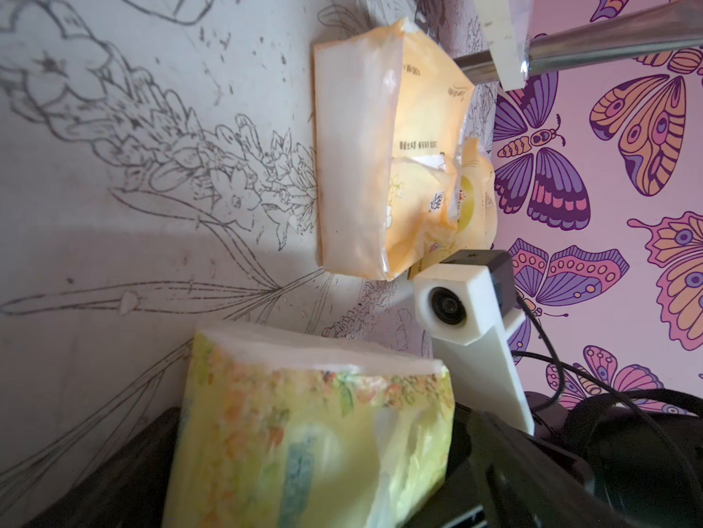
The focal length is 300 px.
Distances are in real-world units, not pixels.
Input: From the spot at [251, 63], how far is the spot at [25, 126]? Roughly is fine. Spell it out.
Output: Seven centimetres
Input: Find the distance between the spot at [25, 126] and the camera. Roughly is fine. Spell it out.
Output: Six centimetres
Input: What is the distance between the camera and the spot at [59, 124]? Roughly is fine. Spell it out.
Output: Six centimetres
